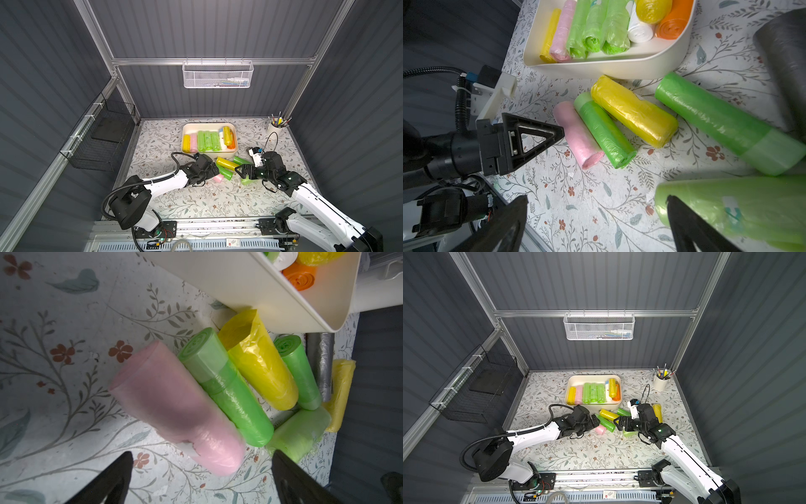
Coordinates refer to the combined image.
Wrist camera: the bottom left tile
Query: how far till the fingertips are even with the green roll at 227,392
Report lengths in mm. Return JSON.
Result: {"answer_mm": 48}
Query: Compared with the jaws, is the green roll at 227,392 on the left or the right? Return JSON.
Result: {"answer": "right"}
